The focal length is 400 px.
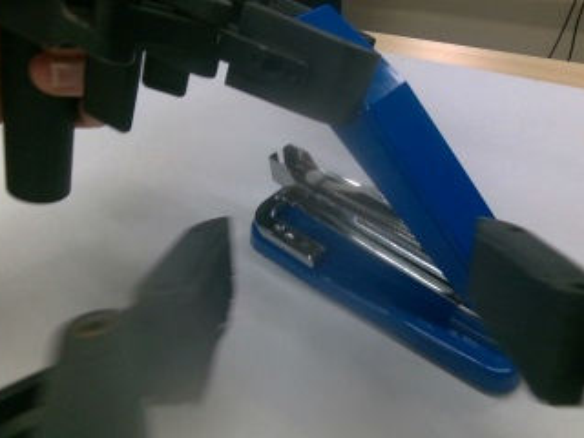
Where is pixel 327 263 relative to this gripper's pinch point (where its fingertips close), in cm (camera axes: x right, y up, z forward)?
(0.0, -1.3, 5.7)

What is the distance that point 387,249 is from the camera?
0.154m

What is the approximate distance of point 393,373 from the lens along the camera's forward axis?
14.2cm

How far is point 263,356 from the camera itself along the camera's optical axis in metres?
0.156

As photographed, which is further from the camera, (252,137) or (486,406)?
(252,137)

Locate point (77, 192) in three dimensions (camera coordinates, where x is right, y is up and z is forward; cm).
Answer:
(-13.7, 1.7, 26.2)

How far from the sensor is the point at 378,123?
0.119m

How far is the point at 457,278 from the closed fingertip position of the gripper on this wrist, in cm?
4.8

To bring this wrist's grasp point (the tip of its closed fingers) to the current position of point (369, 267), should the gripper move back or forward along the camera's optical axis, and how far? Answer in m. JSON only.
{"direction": "forward", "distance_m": 0.049}

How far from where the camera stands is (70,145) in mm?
167

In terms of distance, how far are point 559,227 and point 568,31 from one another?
1267 mm

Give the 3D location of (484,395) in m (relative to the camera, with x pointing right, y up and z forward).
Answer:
(0.066, -0.060, 0.131)

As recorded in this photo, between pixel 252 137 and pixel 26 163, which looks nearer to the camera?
pixel 26 163

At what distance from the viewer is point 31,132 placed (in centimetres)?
15.5

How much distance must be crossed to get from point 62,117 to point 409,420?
16.7 cm

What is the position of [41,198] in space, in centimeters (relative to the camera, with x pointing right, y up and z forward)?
(-10.4, 0.9, 17.0)

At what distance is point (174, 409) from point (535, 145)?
23.5 centimetres

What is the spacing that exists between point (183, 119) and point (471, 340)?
0.266 m

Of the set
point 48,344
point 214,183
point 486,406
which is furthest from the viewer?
point 214,183

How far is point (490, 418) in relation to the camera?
0.125 metres

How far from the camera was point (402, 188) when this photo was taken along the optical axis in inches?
5.03

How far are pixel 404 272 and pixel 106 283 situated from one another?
141 millimetres

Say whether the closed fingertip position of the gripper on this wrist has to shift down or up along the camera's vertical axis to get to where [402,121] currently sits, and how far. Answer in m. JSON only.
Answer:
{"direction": "up", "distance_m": 0.037}

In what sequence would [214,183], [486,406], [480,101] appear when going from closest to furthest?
[486,406], [214,183], [480,101]

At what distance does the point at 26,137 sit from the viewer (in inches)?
6.15

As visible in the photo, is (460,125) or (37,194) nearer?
(37,194)

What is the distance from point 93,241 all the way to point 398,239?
166 millimetres
